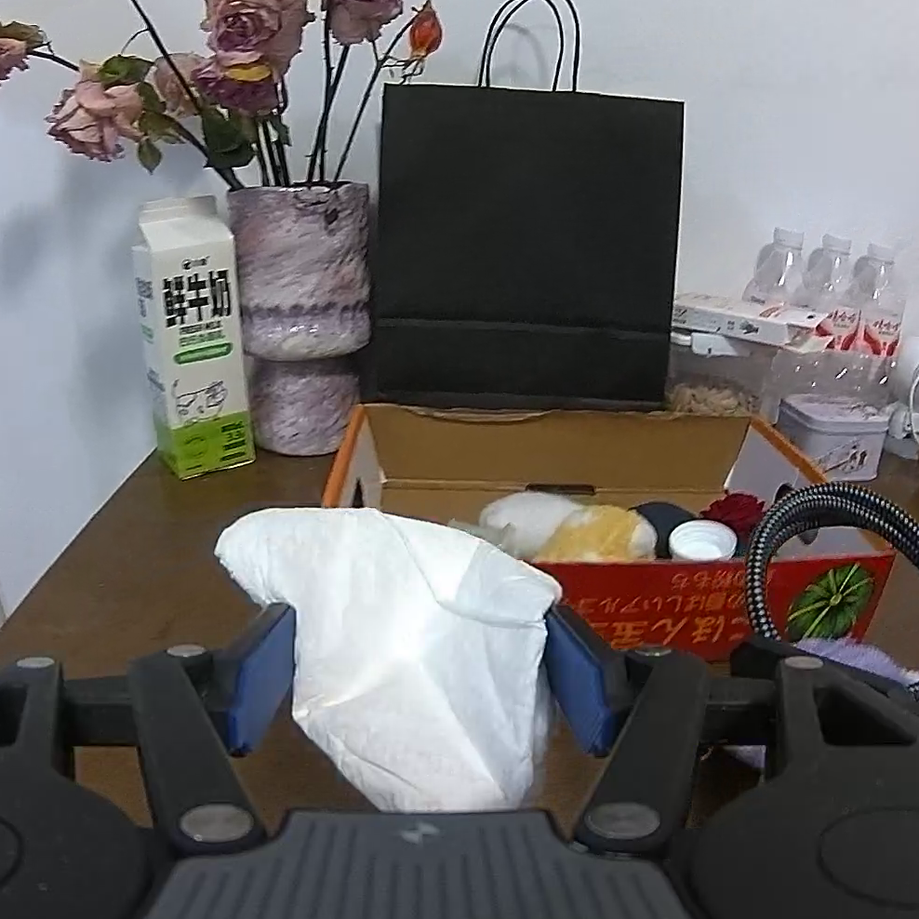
distance from the mottled purple vase at pixel (x=298, y=239) to the white paper tissue at pixel (x=422, y=692) is roughly 483 millimeters
The real-world width of the mottled purple vase at pixel (x=298, y=239) is close to 111 millimeters.
The distance of the white-and-green milk carton at pixel (x=184, y=251) from the red cardboard box at pixel (x=437, y=465) is about 271 millimeters.
Depth comparison of the black paper carrier bag and the white paper tissue at pixel (x=422, y=692): the farther is the black paper carrier bag.
